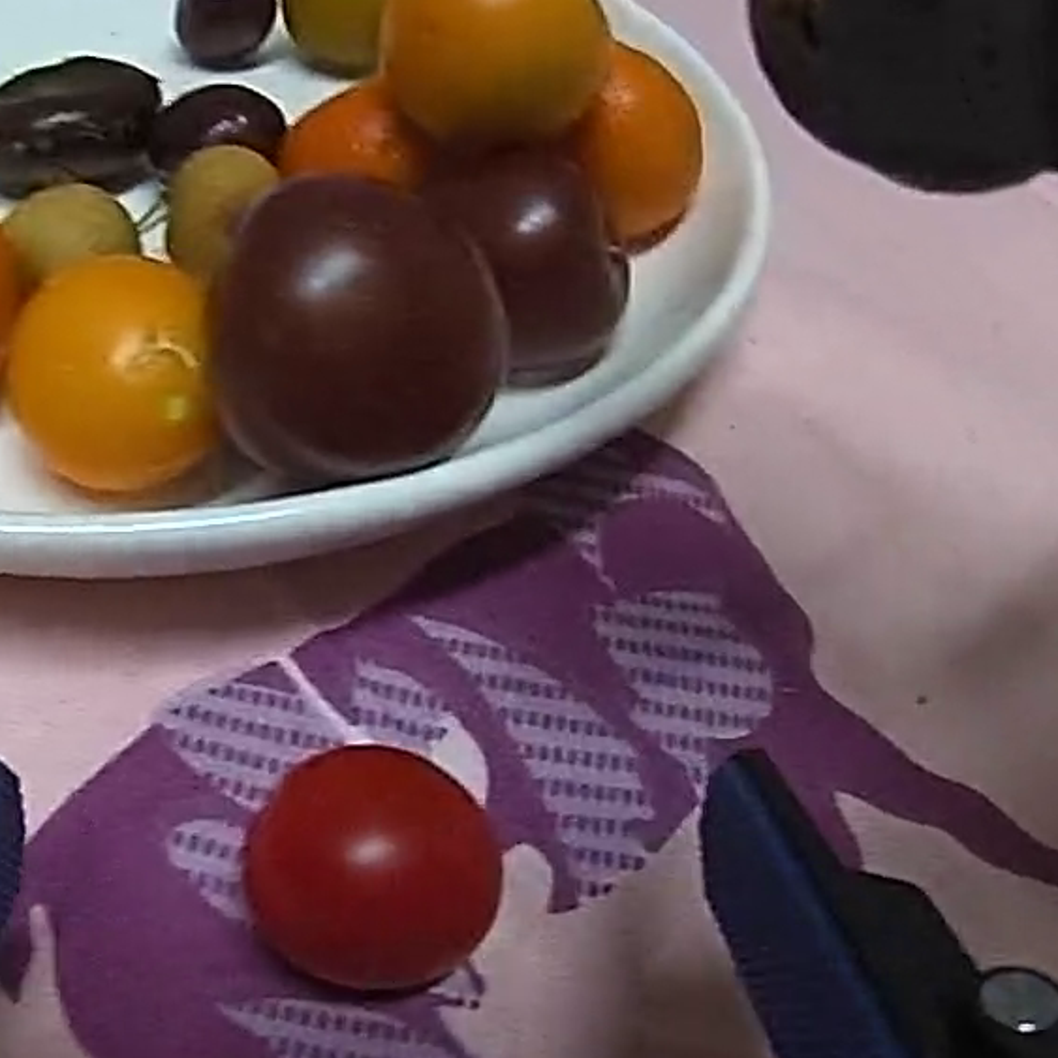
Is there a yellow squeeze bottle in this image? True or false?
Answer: False
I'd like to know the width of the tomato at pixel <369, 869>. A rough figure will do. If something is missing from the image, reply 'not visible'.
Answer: 0.03 meters
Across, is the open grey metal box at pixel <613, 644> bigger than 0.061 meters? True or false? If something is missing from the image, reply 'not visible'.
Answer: not visible
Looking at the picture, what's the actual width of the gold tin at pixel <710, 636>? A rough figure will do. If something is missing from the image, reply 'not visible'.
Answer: not visible
